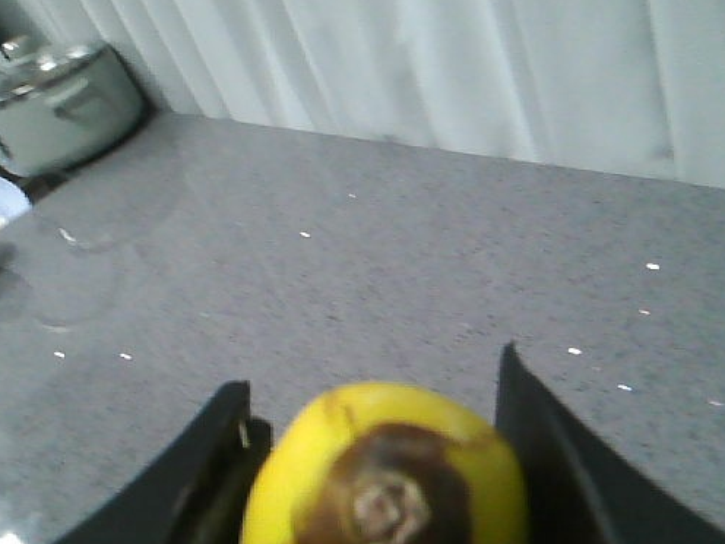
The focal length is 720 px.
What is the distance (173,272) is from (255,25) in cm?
31.4

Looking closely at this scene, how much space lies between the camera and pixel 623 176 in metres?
0.608

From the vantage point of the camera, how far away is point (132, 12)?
100.3 cm

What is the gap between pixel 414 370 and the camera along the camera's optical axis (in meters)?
0.525

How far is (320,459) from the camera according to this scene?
0.086m

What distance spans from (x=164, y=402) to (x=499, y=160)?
1.236ft

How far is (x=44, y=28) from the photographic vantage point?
4.075ft

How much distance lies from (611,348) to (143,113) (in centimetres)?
91.4

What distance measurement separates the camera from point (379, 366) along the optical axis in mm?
541

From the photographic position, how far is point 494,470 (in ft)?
0.282

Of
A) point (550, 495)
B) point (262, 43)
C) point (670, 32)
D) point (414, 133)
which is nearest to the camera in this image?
point (550, 495)

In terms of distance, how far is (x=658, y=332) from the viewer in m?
0.477

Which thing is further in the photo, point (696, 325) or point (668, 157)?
point (668, 157)

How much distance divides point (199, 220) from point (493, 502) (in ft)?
2.512

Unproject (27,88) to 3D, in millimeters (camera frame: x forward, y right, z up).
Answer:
(1027, -480, 263)

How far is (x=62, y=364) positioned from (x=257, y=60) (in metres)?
0.430

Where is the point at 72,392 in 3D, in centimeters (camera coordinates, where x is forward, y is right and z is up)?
(65.4, -25.9, -10.7)

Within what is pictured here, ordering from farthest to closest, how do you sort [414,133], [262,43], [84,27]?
[84,27] → [262,43] → [414,133]

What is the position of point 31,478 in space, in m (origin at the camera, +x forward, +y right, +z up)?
(0.587, -0.263, -0.163)

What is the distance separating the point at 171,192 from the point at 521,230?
0.479 meters

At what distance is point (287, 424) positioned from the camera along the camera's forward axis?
1.735ft

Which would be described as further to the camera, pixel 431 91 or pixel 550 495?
pixel 431 91

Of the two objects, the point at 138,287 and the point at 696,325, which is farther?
the point at 138,287
